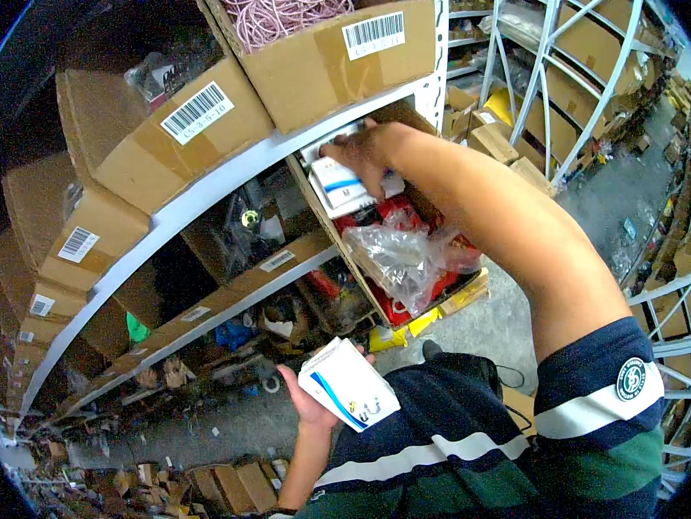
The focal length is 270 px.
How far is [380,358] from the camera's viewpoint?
1.380m

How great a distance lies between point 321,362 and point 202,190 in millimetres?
257

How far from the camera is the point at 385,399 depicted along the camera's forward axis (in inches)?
13.45

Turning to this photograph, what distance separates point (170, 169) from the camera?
18.0cm

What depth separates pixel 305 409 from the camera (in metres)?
0.363

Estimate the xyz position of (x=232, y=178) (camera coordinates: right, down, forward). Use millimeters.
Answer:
(-119, -84, 251)

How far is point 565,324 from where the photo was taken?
0.123m

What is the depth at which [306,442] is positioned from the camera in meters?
0.368

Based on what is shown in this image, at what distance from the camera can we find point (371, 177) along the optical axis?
35.7 centimetres

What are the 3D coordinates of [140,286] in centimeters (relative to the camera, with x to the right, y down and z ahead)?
(-41.1, 5.5, 41.6)

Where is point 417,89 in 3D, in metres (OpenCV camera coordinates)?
(0.082, -0.194, 0.251)

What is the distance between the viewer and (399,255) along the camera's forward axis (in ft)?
1.146

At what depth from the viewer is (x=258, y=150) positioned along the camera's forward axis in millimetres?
243
